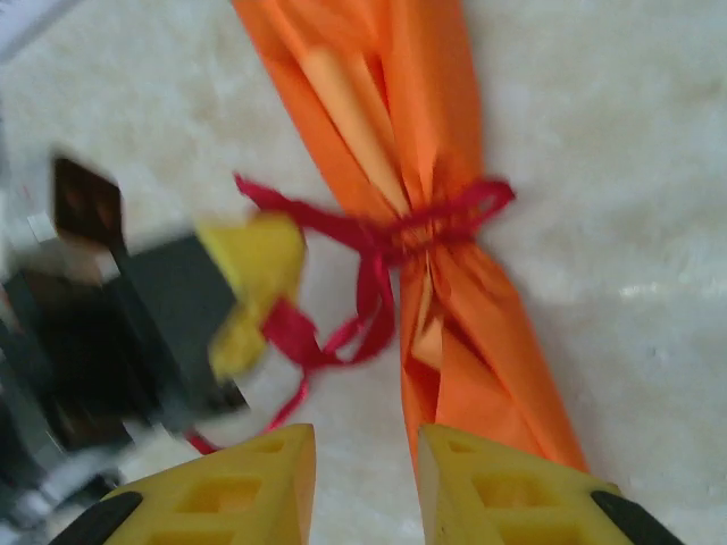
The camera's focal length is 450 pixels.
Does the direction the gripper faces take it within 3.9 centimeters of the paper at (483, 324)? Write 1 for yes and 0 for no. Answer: 0
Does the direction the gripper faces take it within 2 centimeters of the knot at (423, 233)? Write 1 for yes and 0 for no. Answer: 0
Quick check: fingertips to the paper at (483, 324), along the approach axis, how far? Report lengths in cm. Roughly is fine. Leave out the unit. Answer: 14
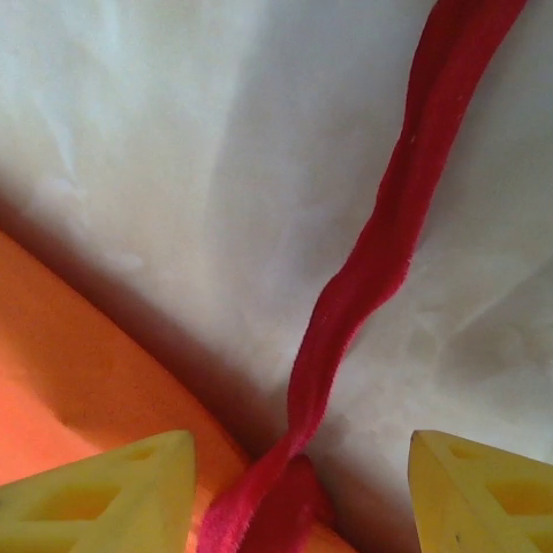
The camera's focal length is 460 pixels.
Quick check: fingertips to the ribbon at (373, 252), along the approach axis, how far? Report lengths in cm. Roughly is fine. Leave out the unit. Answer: 1
